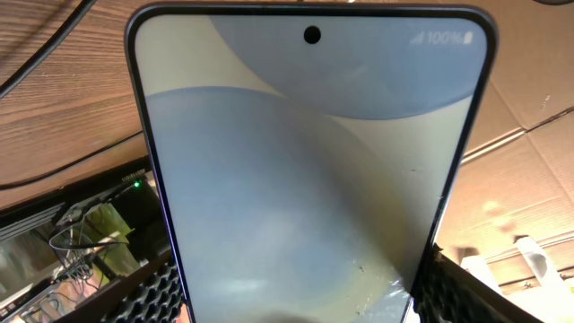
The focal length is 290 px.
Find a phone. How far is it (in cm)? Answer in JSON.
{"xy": [308, 101], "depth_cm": 6.5}
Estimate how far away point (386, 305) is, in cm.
9.6
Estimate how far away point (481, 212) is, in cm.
81.3
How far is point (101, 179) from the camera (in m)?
0.417
